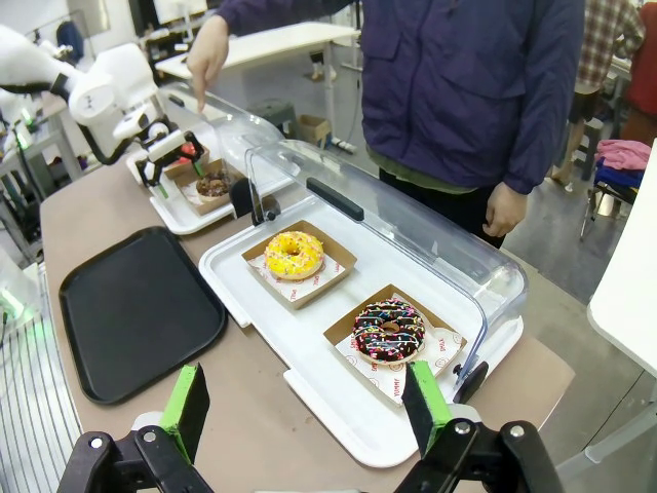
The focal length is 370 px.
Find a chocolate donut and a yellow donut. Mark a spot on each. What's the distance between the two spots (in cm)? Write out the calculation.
Chocolate donut: at (388, 329), depth: about 46.6 cm
Yellow donut: at (295, 254), depth: about 60.0 cm
Gap across the image: about 16.2 cm
Depth gap = 60.0 - 46.6 = 13.4 cm
Straight-line distance = sqrt(gap across the image^2 + depth gap^2) = sqrt(16.2^2 + 13.4^2) = 21.0 cm
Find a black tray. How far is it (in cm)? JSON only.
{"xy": [140, 308], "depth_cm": 56.6}
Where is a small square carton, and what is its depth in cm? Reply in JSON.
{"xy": [295, 293], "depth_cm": 55.8}
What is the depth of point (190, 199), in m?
0.776
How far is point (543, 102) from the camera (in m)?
0.472
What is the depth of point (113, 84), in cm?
55.3
